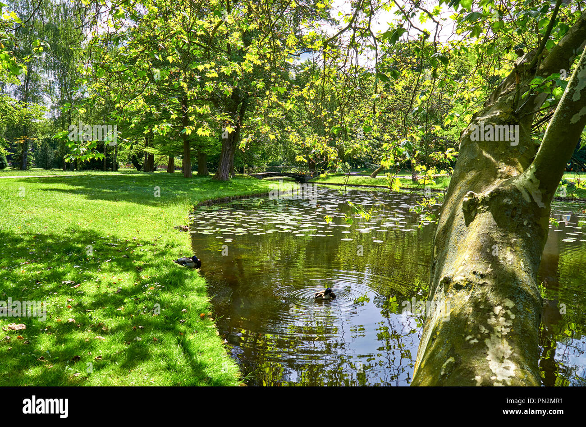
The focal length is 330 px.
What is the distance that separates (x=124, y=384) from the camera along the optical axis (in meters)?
3.17

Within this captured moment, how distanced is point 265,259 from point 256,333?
364 centimetres

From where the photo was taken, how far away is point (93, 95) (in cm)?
634

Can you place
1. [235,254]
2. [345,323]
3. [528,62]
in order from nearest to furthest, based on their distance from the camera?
[528,62], [345,323], [235,254]

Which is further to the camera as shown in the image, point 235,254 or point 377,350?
point 235,254

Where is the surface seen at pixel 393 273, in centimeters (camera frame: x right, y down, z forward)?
(225, 134, 747)

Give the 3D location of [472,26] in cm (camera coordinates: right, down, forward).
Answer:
(198, -206, 370)

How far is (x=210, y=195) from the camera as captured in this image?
65.6ft

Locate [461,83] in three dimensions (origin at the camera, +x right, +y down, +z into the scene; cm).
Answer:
(293, -226, 584)

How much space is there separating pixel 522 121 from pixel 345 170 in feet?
7.68

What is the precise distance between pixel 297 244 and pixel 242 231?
2496 mm

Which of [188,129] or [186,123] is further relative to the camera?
[186,123]

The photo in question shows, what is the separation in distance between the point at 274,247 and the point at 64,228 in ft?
17.6

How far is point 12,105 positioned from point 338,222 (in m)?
21.0

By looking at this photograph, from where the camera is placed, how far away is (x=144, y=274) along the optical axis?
6242 mm

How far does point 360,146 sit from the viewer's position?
18.0 ft

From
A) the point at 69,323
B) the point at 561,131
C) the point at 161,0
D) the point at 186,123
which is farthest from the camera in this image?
the point at 186,123

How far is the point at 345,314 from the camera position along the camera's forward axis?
541 centimetres

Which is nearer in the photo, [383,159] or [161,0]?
[383,159]

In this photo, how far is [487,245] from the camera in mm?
2283

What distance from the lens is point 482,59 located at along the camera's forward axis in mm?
6098

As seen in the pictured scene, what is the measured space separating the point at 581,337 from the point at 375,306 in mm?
2850

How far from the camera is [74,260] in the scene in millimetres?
6281
